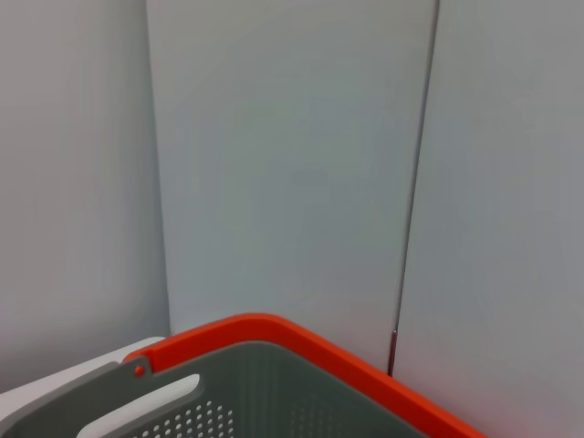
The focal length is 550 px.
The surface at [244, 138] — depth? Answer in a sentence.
It's 54.8 centimeters away.
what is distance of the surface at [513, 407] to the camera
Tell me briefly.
Estimated at 38.0 centimeters.
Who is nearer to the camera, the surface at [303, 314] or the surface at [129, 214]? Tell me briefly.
Closer: the surface at [303, 314]
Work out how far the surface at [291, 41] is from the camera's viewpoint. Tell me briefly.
Looks like 46.3 centimeters.
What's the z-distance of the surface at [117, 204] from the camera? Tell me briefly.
Approximately 70.3 centimeters.
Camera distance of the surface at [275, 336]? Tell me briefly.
Around 50.2 centimeters.
